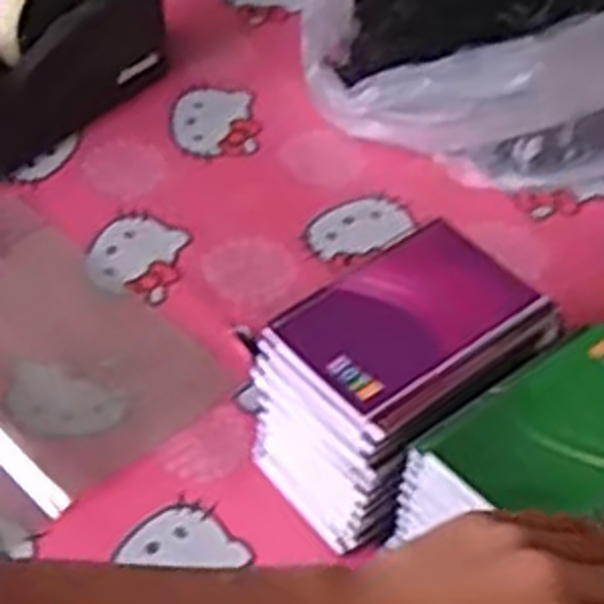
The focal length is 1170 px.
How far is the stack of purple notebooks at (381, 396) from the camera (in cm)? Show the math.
Endpoints: (481, 247), (273, 487)
True size ≈ 18.4 cm
Size in the image = √((481 - 273)² + (487 - 247)²) = 318 px
Depth = focal length × true size / size in the image = 1170 × 18.4 / 318 = 67.7 cm
